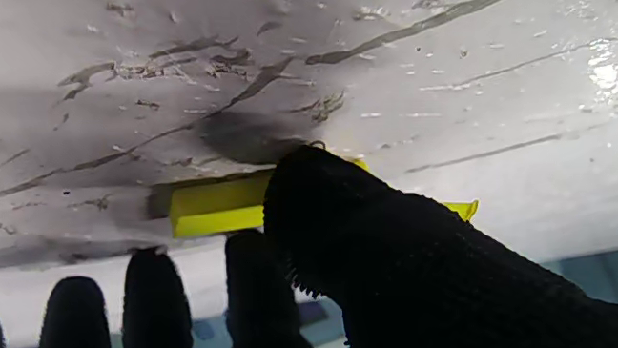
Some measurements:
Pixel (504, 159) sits 5 inches from the camera.
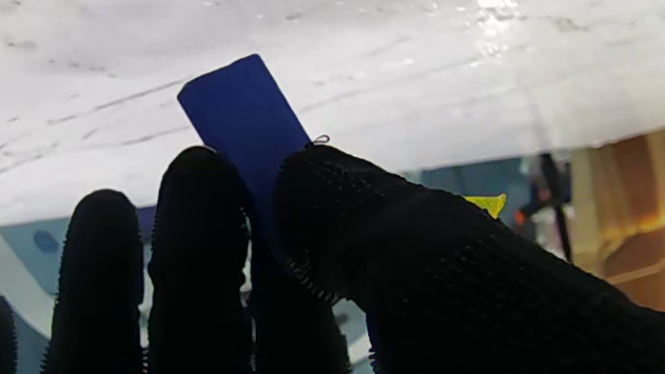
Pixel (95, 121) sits 7 inches from the camera.
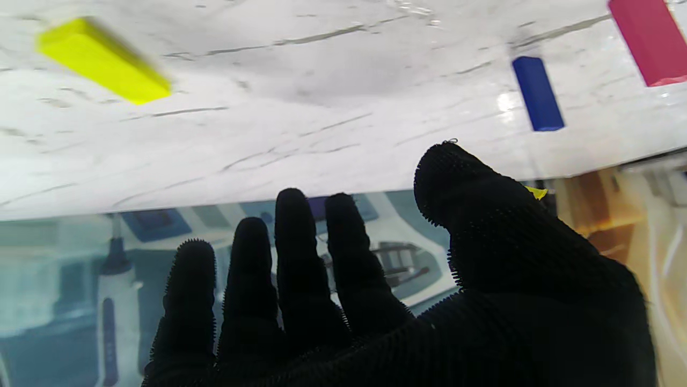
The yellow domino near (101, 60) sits 4 inches from the camera.
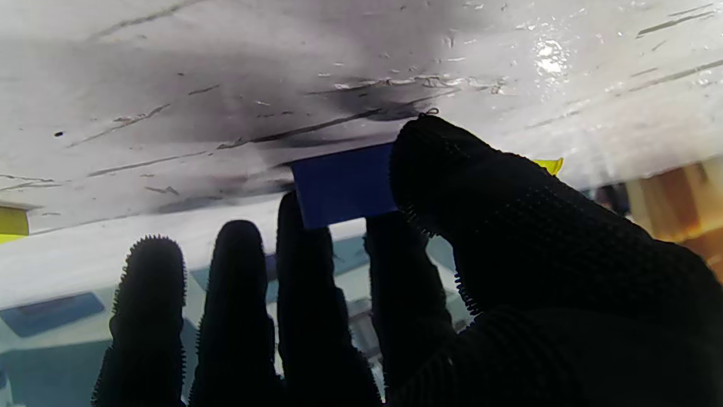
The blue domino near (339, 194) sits 4 inches from the camera.
